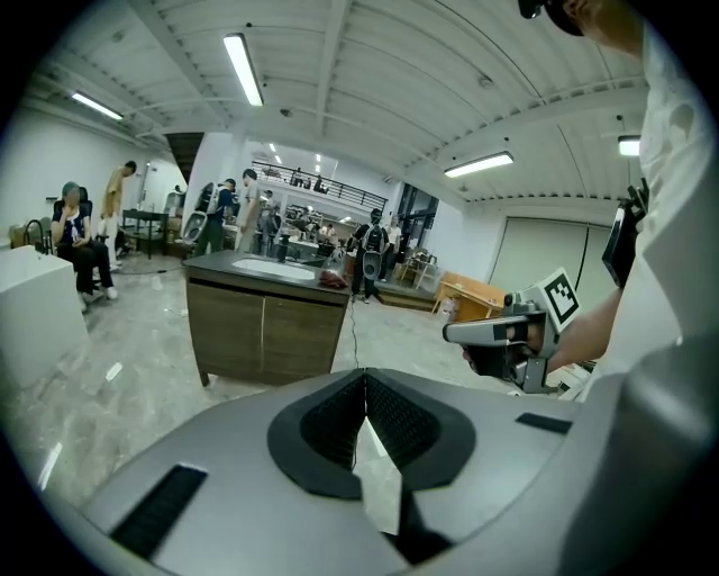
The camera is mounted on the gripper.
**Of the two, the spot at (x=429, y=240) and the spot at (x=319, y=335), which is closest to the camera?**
The spot at (x=319, y=335)

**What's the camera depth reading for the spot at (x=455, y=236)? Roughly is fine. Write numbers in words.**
Four hundred seven centimetres

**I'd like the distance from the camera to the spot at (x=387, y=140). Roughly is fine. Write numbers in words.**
Two hundred forty centimetres

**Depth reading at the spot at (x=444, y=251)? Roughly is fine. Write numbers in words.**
Four hundred thirty-six centimetres

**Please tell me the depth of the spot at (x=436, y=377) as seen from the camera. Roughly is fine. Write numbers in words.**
One hundred fifty-one centimetres

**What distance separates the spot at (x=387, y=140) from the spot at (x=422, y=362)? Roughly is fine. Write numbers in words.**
Three hundred forty-four centimetres

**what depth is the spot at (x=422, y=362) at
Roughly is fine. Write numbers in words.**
One hundred seventy-one centimetres

